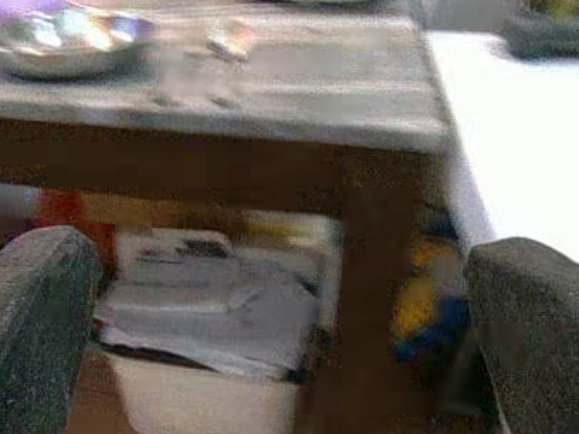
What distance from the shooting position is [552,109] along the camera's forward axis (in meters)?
0.469

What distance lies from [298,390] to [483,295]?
0.849 metres

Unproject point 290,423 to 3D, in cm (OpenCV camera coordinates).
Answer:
(0.0, 35.5, 97.3)

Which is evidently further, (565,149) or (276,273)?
(276,273)

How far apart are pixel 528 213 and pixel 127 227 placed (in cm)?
87.7

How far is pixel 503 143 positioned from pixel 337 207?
0.138 meters

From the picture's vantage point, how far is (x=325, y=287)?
99.8 centimetres

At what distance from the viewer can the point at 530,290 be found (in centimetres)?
8.5

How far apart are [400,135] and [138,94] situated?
0.207 m

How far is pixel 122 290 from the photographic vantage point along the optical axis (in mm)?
959

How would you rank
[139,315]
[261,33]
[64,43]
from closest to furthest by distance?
[64,43] < [261,33] < [139,315]

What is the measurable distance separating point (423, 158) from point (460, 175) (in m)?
0.043

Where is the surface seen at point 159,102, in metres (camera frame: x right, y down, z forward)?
(-0.100, -0.087, 0.440)

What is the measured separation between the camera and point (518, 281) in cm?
8.9

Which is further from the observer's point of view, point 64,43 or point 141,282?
point 141,282

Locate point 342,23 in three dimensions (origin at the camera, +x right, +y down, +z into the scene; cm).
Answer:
(6.2, -23.0, 70.5)

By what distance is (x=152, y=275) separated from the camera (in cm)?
99.8

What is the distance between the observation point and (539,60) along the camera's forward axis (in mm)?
609

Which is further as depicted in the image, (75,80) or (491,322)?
(75,80)

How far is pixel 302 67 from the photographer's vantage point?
0.537 m

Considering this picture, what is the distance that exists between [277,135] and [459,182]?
13.3cm

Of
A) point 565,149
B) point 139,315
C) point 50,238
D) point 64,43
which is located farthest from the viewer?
point 139,315

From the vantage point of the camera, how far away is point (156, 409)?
98.5 cm
